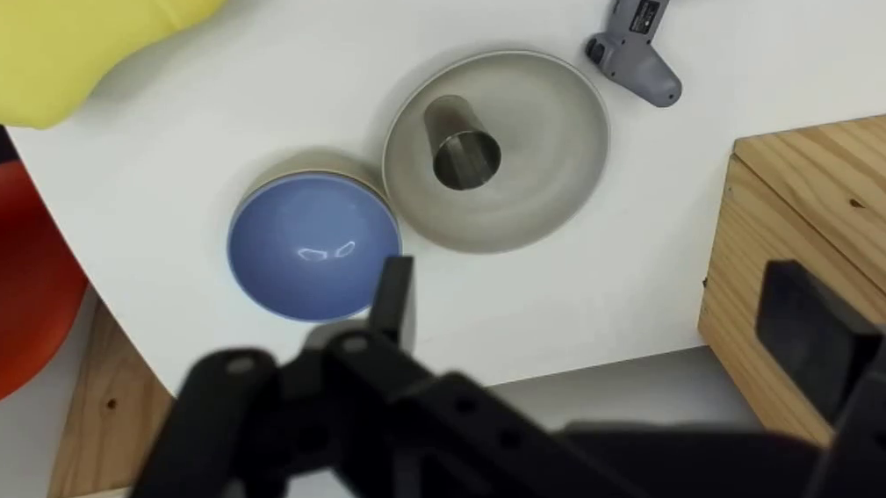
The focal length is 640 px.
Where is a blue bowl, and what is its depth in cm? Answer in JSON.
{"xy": [313, 244], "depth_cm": 62.5}
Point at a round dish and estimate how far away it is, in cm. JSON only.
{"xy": [550, 156], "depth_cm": 66.0}
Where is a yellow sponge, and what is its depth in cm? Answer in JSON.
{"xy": [71, 5], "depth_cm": 43.6}
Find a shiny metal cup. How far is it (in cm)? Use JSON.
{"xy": [457, 133], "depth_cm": 52.9}
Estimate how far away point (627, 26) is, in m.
0.574
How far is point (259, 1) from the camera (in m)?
0.531
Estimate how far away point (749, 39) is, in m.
0.636
